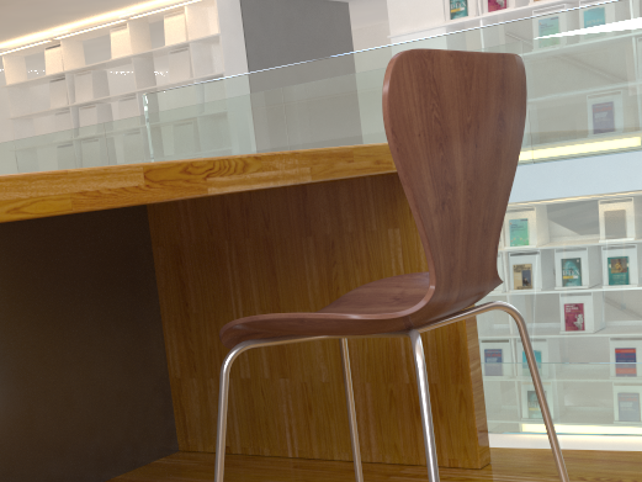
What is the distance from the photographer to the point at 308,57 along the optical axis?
10784 millimetres

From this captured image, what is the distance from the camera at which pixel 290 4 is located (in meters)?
10.6

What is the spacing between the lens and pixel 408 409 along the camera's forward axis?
6.83 ft

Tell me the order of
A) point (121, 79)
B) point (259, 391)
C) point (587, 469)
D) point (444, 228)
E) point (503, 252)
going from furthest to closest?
point (121, 79) > point (259, 391) > point (503, 252) > point (587, 469) > point (444, 228)

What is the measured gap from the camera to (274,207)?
220 centimetres

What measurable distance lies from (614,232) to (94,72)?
9.22 metres

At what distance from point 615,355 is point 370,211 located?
51 centimetres

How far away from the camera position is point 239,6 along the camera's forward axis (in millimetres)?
9896

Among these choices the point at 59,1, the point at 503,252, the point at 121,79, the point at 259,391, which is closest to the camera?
the point at 503,252

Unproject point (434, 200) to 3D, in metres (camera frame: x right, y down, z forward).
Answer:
(0.13, -0.05, 1.32)

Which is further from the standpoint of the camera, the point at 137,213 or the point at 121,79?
the point at 121,79

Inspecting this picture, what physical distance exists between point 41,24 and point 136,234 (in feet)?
27.4

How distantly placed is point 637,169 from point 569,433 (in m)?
0.50

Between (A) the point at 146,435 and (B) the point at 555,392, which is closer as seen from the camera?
(B) the point at 555,392

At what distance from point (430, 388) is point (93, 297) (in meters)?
0.71

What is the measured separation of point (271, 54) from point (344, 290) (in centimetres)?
835

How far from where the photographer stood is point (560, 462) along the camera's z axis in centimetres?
157

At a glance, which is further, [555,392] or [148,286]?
[148,286]

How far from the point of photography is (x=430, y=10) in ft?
28.1

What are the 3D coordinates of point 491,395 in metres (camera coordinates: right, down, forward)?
(0.33, 0.30, 2.13)

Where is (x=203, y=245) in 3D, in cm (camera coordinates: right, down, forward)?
(-25, 1, 230)

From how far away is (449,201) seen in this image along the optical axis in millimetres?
1345

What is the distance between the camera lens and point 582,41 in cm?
199
